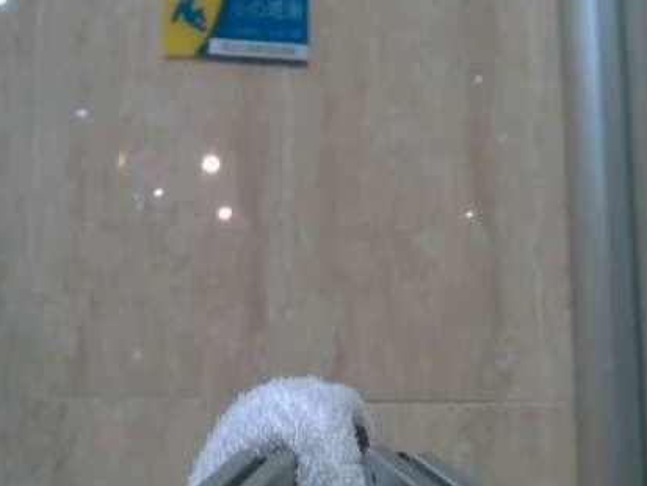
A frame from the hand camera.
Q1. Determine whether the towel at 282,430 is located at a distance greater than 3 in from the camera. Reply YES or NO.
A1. YES

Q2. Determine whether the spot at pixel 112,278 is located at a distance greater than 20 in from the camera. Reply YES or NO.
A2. NO

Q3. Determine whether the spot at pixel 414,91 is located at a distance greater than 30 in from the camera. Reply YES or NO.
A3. NO

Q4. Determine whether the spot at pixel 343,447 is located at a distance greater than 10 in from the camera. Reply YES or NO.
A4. NO

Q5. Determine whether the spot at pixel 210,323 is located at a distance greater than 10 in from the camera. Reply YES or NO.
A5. YES

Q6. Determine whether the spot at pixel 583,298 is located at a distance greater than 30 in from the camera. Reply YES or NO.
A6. NO

